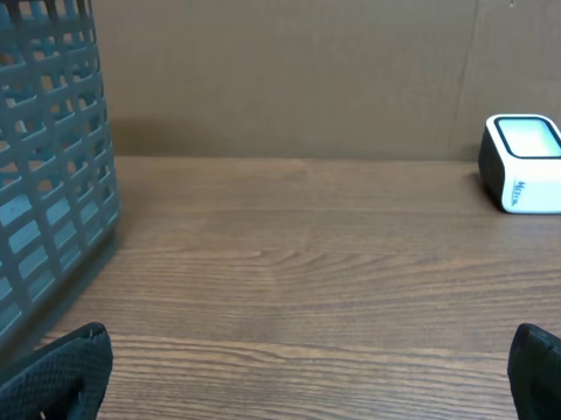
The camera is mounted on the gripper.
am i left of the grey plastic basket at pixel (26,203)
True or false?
False
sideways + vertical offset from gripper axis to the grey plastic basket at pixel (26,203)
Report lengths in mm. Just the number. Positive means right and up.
(-199, -41)
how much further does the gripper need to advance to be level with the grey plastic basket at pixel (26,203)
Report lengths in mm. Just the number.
172
